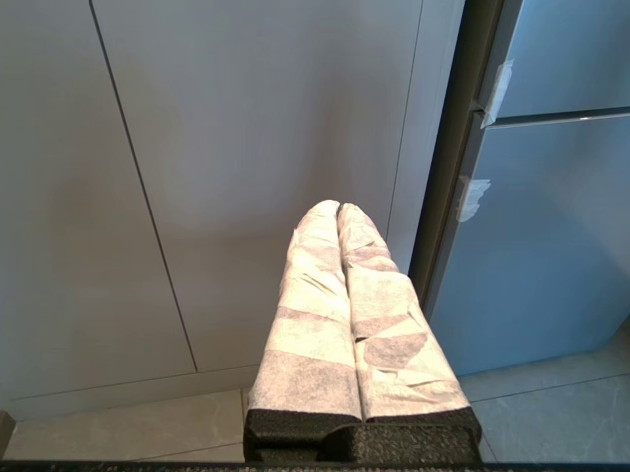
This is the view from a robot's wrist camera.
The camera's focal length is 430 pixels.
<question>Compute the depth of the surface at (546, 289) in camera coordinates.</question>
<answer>~40.8 in</answer>
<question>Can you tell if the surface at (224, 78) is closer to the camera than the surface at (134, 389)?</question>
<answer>yes</answer>
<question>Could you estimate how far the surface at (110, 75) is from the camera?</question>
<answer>~22.8 in</answer>
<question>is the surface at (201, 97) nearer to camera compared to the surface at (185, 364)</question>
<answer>yes</answer>
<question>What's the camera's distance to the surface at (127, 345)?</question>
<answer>~37.3 in</answer>
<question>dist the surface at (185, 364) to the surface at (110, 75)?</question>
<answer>~28.0 in</answer>
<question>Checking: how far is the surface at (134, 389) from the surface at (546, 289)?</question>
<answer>~40.9 in</answer>
